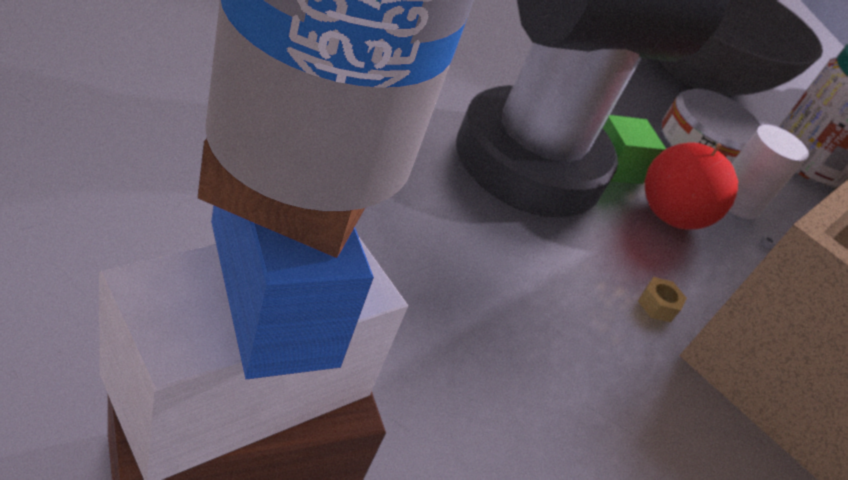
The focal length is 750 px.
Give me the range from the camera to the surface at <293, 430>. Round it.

30 centimeters.

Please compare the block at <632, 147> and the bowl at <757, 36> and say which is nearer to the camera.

The block.

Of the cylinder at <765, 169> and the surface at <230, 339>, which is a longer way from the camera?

The cylinder at <765, 169>.

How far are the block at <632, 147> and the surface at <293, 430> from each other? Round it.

38 centimeters.

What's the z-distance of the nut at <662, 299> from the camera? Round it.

49 centimeters.

